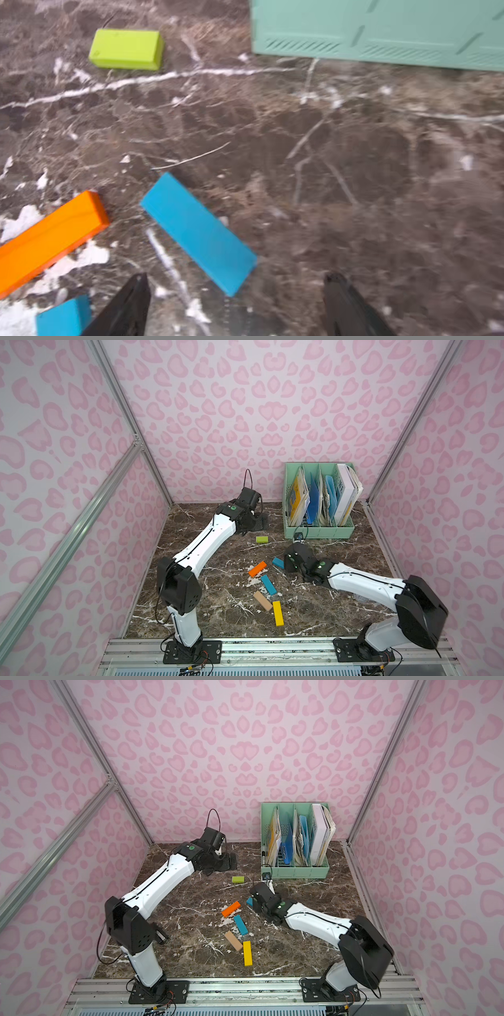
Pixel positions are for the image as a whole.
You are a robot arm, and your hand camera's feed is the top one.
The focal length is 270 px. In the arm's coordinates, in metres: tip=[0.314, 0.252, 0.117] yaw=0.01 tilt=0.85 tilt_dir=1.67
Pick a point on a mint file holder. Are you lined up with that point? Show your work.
Mint file holder: pixel (435, 13)
Spot straight below the gripper: (249, 271)
Gap right in the image ≈ 0.128 m
Gap up in the image ≈ 0.151 m
Image right, in the arm's axes = (cos(yaw), sin(yaw)) = (cos(0.01), sin(0.01)) = (1.000, 0.010)
Image up, in the arm's axes = (-sin(yaw), cos(yaw)) = (-0.010, 1.000)
Move = gap right × image right + gap up × image up = 0.128 × (1.000, 0.010) + 0.151 × (-0.010, 1.000) = (0.126, 0.152) m
Goal = tip + move = (0.314, 0.252) + (0.126, 0.152) = (0.440, 0.404) m
Distance to move = √(0.126² + 0.152²) = 0.197 m
Lined up (within 0.02 m)? 0.197 ≥ 0.02, so no
